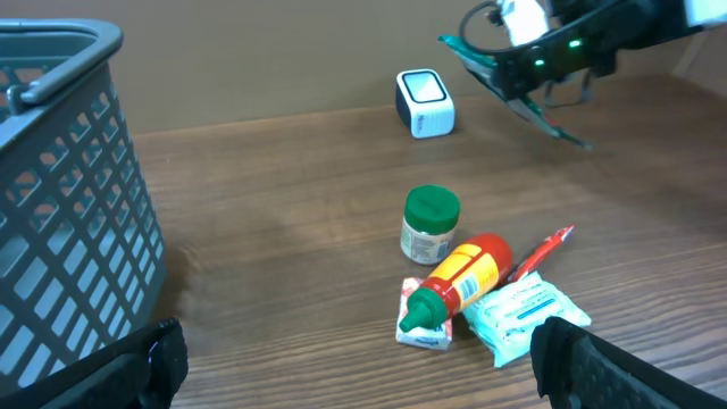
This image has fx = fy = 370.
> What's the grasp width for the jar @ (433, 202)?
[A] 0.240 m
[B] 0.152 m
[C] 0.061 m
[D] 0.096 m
[C] 0.061 m
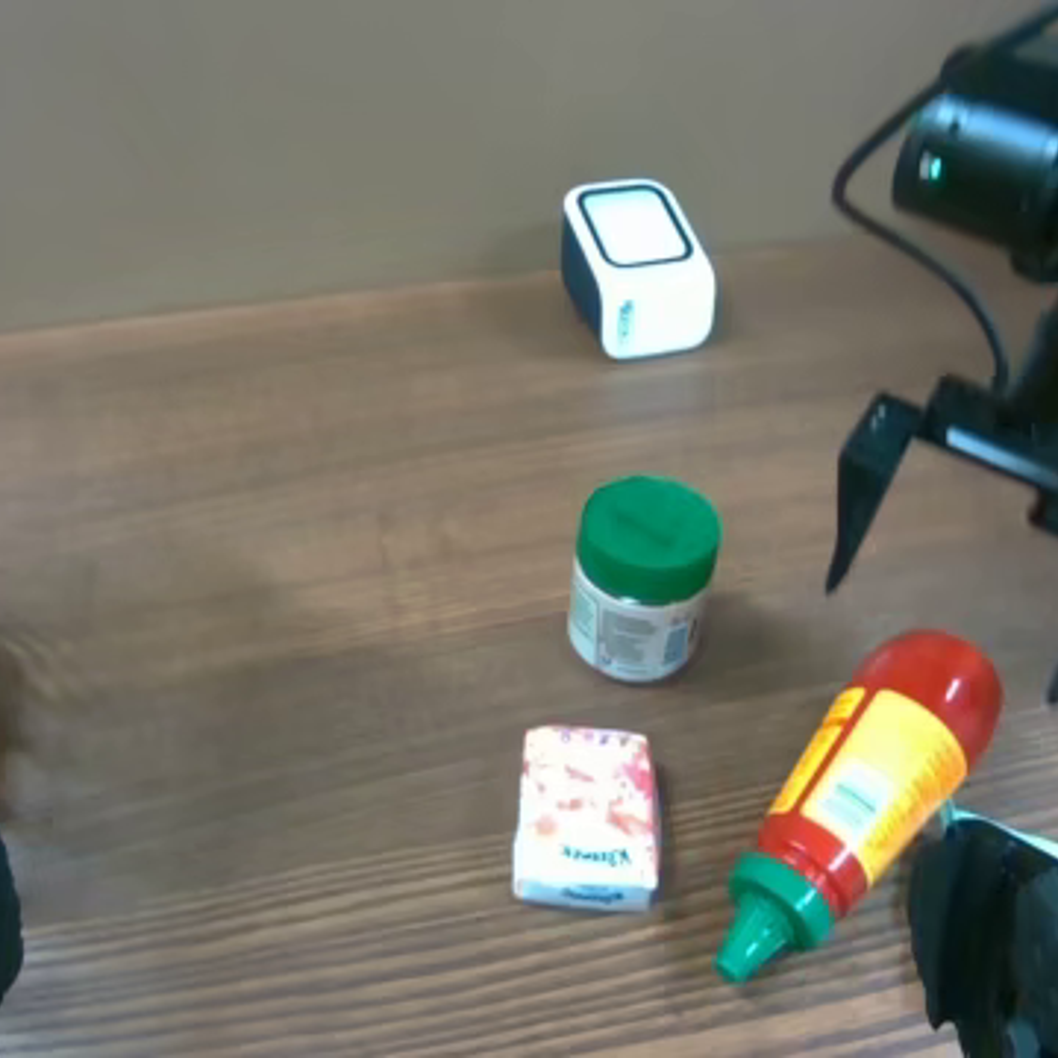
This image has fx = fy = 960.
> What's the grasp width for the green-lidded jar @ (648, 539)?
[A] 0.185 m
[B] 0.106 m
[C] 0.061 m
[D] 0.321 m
[C] 0.061 m
